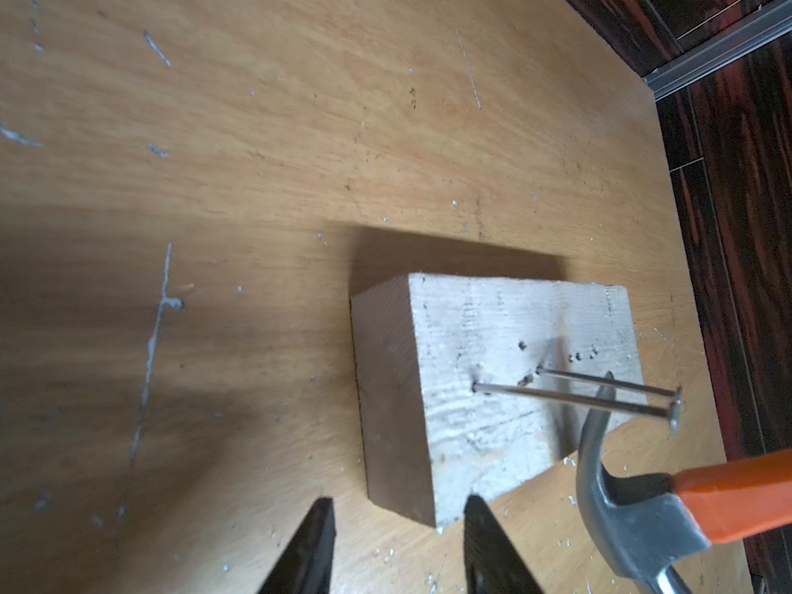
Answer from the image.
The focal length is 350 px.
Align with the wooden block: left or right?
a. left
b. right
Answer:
b. right
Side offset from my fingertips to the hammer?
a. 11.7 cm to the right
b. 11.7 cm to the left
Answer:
a. 11.7 cm to the right
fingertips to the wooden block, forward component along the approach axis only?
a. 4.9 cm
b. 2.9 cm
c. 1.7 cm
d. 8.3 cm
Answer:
a. 4.9 cm
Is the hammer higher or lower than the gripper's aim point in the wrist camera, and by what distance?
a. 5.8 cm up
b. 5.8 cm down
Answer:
b. 5.8 cm down
